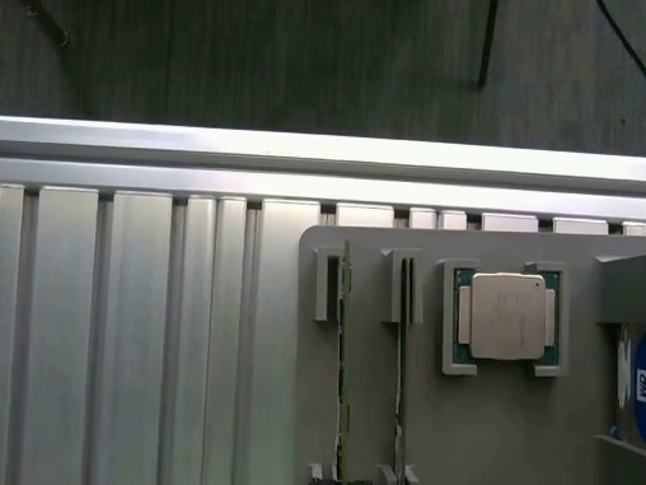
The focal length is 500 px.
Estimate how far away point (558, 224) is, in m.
0.273
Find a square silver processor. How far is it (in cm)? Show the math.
Position in the image: (510, 302)
Endpoints: (504, 274), (504, 359)
Size in pixels = 359 − 274 = 85 px
True size ≈ 4.3 cm
Depth = focal length × true size / size in pixels = 500 × 4.3 / 85 = 25.3 cm
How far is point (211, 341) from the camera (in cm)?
26.7
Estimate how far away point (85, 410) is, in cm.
26.3
